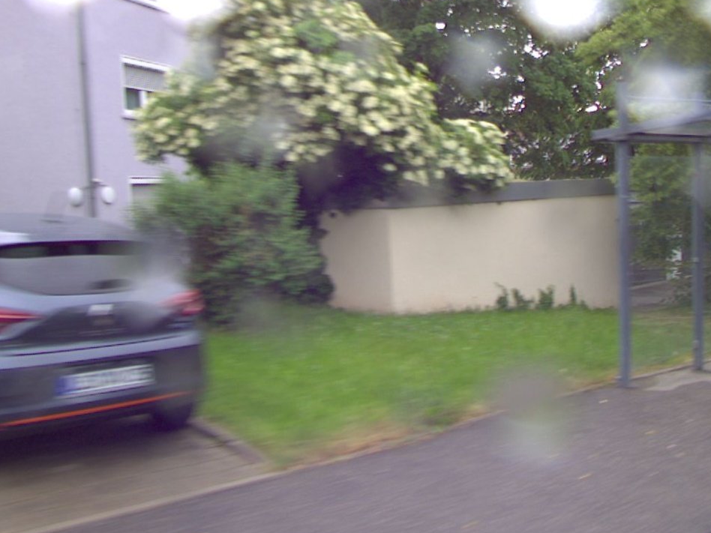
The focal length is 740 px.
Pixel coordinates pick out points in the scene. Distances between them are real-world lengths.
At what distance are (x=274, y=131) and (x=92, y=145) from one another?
891cm

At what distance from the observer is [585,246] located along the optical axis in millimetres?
12905

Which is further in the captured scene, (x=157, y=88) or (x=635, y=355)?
(x=157, y=88)

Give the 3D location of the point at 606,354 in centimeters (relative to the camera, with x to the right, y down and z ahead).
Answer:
(252, 85, 752)

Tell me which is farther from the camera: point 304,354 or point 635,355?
point 635,355

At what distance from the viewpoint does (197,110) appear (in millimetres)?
9834

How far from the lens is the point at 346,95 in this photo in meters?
9.11

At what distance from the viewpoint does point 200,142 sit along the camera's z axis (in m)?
9.53

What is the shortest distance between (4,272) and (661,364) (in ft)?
21.1

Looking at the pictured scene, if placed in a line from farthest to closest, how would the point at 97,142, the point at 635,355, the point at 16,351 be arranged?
the point at 97,142
the point at 635,355
the point at 16,351

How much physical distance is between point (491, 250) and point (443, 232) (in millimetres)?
1070

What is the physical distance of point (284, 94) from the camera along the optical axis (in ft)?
30.1

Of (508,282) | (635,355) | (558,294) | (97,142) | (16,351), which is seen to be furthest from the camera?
(97,142)

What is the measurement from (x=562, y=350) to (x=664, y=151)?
649cm

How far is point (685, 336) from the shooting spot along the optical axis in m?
9.34

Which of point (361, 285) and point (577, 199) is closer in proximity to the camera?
point (361, 285)

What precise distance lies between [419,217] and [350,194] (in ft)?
3.39

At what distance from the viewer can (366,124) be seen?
9141mm

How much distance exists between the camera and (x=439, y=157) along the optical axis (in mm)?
10262

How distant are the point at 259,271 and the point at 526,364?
2.87m

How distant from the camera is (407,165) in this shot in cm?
990

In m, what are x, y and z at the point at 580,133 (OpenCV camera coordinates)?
(9.53, -5.42, 31.38)

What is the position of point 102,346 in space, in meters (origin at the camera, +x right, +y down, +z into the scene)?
(-1.46, 0.45, 4.31)
